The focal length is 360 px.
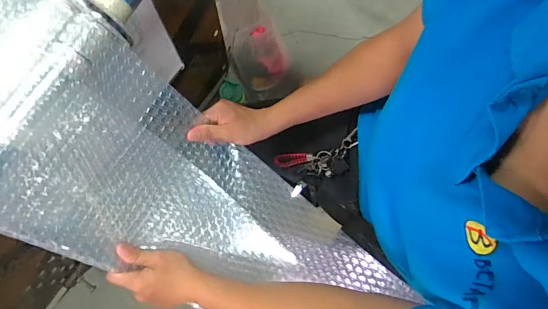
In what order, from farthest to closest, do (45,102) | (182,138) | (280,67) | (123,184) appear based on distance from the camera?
1. (280,67)
2. (182,138)
3. (123,184)
4. (45,102)

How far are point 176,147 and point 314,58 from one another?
3.227ft

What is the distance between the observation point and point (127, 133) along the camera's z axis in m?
0.418

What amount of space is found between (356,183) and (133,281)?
31.5cm

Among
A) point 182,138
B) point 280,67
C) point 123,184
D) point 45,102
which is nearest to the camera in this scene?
point 45,102

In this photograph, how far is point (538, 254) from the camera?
0.608ft

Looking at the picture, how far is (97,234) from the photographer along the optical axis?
430 mm

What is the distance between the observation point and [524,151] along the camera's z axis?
23.0 cm

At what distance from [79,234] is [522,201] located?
16.71 inches

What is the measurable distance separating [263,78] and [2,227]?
891 mm

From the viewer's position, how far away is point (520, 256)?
19.1cm

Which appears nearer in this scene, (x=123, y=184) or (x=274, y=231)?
(x=123, y=184)

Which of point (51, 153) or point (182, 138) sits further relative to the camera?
point (182, 138)

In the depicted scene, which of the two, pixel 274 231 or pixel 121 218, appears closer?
pixel 121 218

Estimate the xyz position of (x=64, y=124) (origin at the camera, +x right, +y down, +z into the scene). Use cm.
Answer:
(-21.6, -3.1, 37.5)

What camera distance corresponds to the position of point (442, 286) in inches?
10.84

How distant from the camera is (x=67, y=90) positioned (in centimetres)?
36.6

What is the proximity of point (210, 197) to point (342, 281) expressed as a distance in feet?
0.693

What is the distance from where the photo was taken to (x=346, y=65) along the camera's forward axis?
1.444 ft

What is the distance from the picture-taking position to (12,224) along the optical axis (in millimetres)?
365

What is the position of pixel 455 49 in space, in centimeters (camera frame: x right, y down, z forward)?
(13.6, -7.9, 27.1)

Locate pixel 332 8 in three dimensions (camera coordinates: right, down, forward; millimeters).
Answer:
(212, -529, 1318)

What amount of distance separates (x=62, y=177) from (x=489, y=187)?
1.298ft
